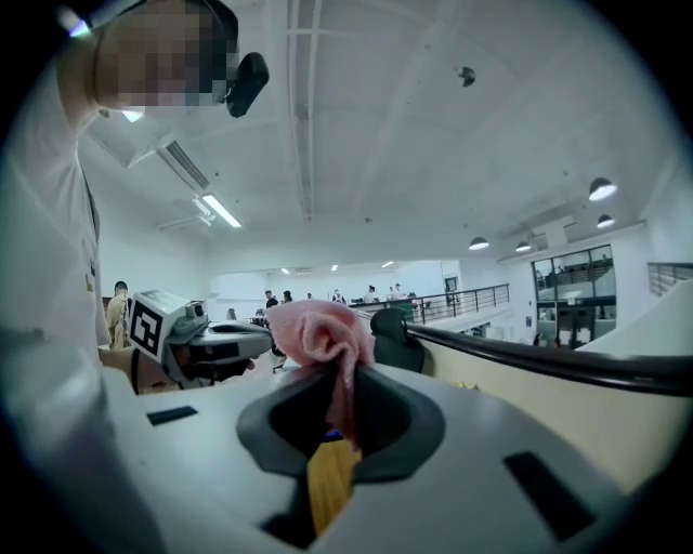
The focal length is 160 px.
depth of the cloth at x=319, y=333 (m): 0.099
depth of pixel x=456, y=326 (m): 4.438
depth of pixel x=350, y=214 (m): 4.097
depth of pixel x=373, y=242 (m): 4.141
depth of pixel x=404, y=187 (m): 3.252
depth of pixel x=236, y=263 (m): 3.995
